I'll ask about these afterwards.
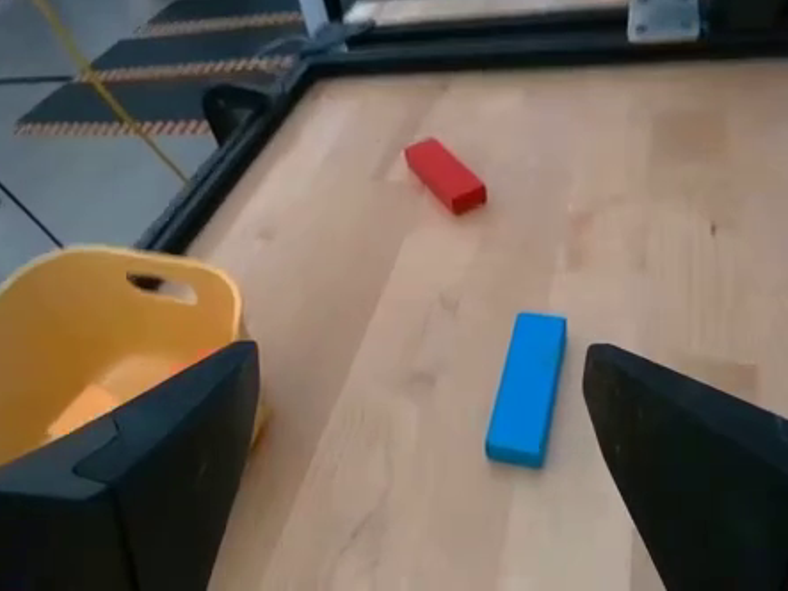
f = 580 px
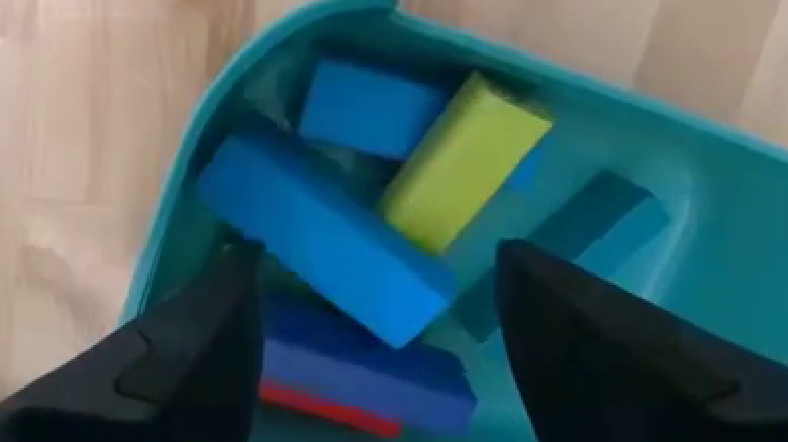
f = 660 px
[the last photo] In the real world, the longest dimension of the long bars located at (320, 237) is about three inches.
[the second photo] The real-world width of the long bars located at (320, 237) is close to one inch.
